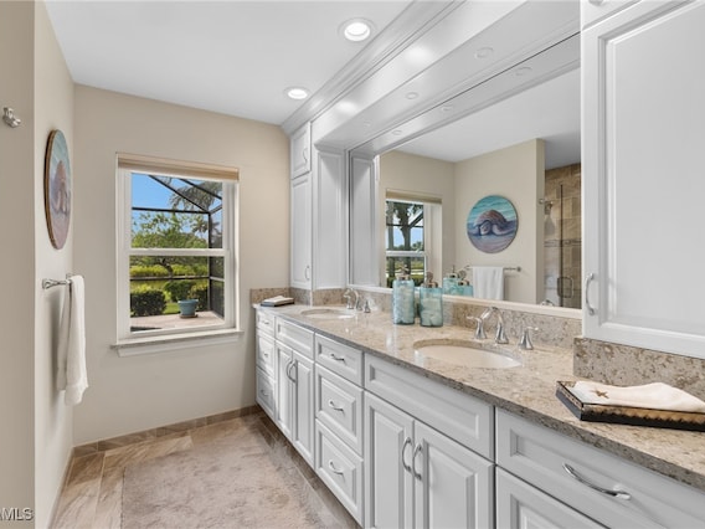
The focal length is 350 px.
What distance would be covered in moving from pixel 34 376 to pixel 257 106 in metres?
2.08

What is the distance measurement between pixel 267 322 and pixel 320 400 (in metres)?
0.90

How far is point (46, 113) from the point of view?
1.58 m

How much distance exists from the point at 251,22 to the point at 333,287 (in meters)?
1.71

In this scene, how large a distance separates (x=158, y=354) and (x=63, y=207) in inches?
45.7

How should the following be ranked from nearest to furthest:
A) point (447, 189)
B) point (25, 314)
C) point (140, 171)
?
point (25, 314) → point (447, 189) → point (140, 171)

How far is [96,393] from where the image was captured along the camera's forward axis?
2283mm

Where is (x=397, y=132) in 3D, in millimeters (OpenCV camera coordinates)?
(284, -836, 2229)

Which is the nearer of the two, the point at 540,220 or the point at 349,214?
the point at 540,220

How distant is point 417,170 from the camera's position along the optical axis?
84.5 inches

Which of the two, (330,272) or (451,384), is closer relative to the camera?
(451,384)

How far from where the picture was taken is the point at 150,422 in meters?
2.44

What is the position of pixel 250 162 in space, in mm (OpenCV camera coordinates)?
(-821, -819, 2786)

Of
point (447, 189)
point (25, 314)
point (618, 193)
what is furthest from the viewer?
point (447, 189)

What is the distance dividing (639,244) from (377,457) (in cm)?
115

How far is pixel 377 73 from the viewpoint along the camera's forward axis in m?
1.87

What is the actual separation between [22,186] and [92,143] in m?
1.07

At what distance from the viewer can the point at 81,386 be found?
66.9 inches

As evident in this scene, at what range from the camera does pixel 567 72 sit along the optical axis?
141cm

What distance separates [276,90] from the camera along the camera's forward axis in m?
2.32

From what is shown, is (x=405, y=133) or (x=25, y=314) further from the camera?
(x=405, y=133)

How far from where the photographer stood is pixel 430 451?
116 cm

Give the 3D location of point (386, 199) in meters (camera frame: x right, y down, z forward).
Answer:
(0.23, -0.44, 2.37)
